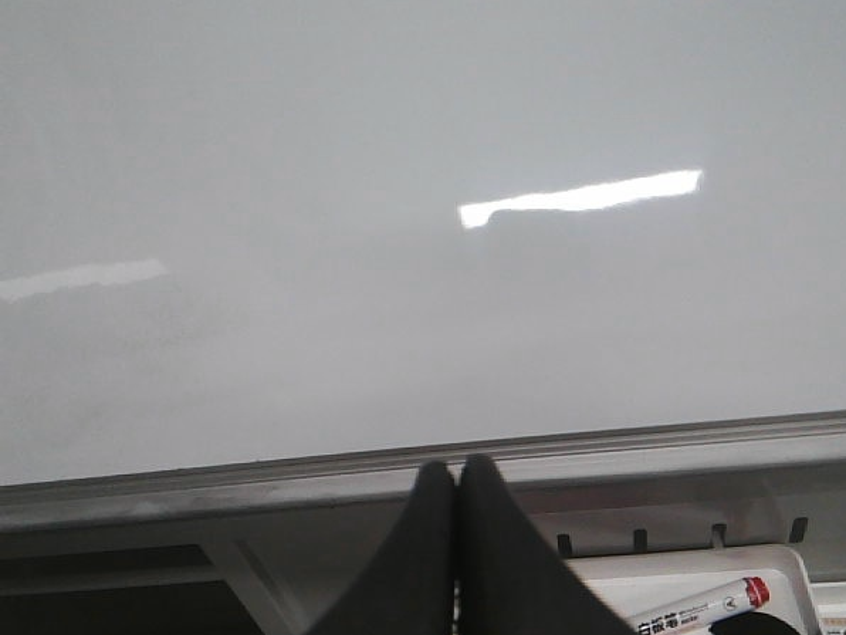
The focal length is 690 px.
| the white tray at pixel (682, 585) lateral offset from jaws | Right: 4.9 inches. |
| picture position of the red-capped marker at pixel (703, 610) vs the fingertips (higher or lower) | Lower. |
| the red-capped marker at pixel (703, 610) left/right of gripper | Right. |
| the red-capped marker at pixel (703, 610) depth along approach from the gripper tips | 7.8 inches. |
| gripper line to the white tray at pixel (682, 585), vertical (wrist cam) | Down: 7.9 inches. |
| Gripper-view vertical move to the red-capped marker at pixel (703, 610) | Down. |
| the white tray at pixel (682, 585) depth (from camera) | 15.3 inches. |
